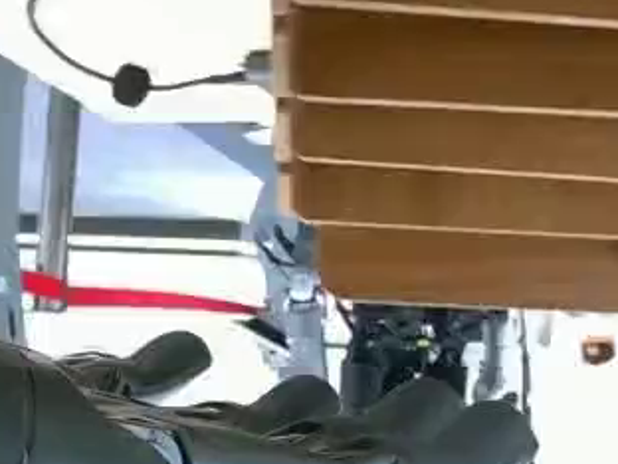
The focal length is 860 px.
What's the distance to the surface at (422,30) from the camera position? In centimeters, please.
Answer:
18.6 centimeters, roughly.
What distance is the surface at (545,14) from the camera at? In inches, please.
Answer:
Looks like 6.2 inches.
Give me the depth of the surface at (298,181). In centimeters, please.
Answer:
I'd say 22.7 centimeters.
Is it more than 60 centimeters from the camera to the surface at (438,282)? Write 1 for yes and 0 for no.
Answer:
0
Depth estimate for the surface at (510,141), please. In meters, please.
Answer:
It's about 0.203 meters away.
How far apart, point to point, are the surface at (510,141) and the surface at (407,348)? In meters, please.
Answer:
That's roughly 2.040 meters.
